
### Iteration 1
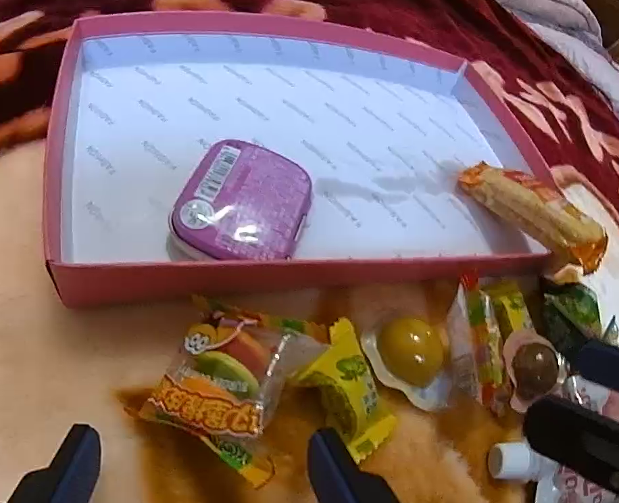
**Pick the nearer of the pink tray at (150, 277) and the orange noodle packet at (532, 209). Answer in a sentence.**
The pink tray is closer.

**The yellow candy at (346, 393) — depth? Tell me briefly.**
Looks like 0.128 metres.

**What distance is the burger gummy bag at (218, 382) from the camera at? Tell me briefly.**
Approximately 0.112 metres.

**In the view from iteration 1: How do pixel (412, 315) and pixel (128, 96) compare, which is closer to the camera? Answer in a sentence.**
Pixel (412, 315) is nearer the lens.

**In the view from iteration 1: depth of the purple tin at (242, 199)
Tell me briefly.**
0.157 metres, roughly.


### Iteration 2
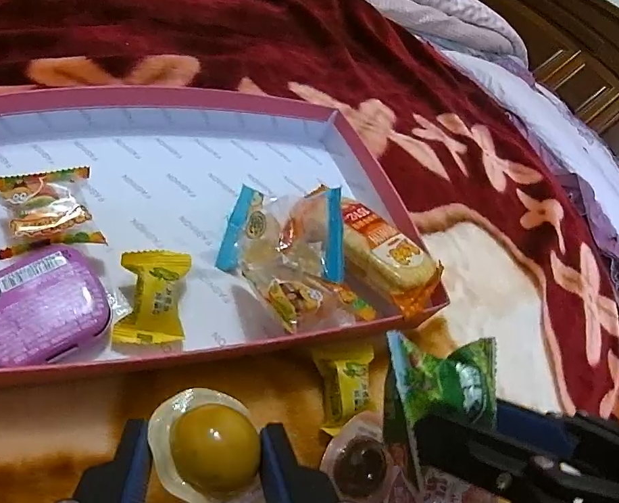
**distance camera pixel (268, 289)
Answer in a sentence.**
That's 0.188 metres.

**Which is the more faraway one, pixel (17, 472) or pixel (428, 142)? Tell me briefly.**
Farther: pixel (428, 142)

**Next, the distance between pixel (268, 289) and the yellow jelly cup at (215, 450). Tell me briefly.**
About 0.097 metres.

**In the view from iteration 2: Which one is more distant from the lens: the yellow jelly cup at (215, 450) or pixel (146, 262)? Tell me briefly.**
Pixel (146, 262), by depth.

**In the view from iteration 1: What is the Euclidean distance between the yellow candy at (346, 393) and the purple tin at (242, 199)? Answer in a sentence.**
It comes to 0.080 metres.


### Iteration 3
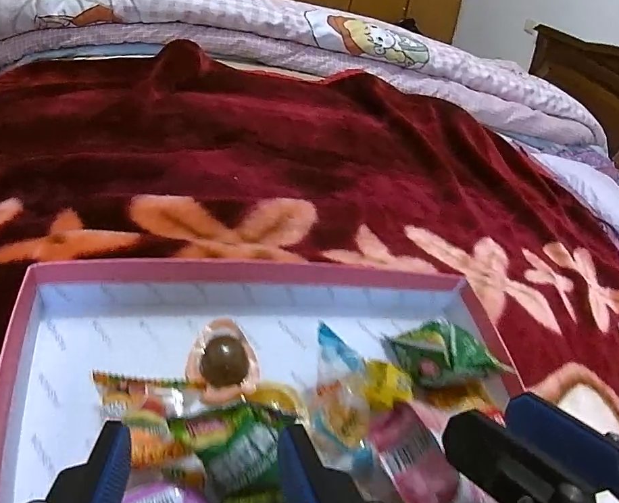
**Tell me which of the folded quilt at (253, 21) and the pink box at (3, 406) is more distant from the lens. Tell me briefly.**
The folded quilt.

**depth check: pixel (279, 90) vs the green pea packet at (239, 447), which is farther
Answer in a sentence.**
The more distant is pixel (279, 90).

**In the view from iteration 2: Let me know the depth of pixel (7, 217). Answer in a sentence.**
It's about 0.172 metres away.

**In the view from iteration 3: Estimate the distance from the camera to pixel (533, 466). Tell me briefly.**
Depth: 0.089 metres.


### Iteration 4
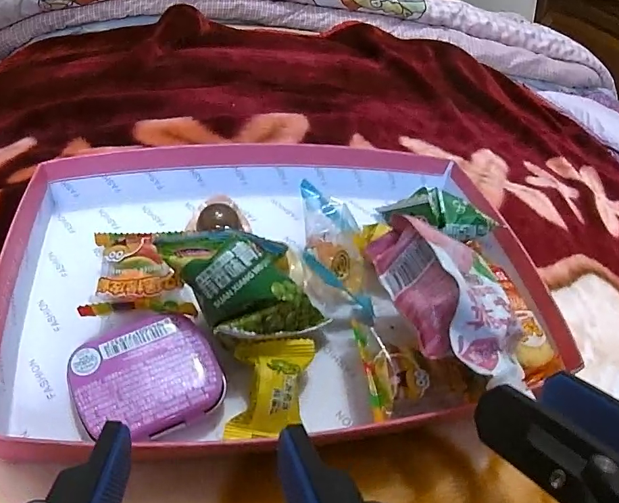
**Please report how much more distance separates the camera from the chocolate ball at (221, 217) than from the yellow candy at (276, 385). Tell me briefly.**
Around 0.072 metres deeper.

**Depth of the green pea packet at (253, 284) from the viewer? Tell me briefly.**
0.156 metres or so.

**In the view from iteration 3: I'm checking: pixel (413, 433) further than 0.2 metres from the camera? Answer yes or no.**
no

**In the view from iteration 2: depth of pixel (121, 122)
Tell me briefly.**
0.241 metres or so.

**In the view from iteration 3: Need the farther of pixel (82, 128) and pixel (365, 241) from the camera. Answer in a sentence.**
I'd go with pixel (82, 128).

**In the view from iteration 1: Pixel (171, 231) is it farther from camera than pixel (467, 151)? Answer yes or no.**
no

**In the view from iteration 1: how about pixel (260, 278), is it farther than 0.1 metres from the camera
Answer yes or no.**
yes

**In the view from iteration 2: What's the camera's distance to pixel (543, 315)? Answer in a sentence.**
It's 0.352 metres away.

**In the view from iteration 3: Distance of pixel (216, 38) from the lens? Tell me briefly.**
Roughly 0.845 metres.

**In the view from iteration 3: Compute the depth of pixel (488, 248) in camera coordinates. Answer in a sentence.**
The depth is 0.418 metres.

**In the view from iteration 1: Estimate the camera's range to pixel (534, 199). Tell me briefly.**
Looks like 0.196 metres.

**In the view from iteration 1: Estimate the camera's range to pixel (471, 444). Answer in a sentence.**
The camera is 0.156 metres from pixel (471, 444).

